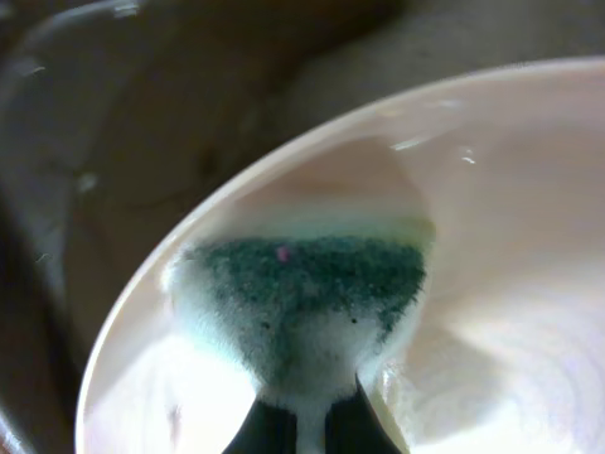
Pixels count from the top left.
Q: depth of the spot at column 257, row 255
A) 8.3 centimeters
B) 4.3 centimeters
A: A
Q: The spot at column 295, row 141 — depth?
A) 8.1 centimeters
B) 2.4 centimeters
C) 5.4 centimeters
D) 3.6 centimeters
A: A
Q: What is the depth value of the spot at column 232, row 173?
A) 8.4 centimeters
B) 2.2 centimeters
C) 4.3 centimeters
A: A
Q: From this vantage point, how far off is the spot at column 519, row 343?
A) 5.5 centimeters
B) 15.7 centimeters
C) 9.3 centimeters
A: C
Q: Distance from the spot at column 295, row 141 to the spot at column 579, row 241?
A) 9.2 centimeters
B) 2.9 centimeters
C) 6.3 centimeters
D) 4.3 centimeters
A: C
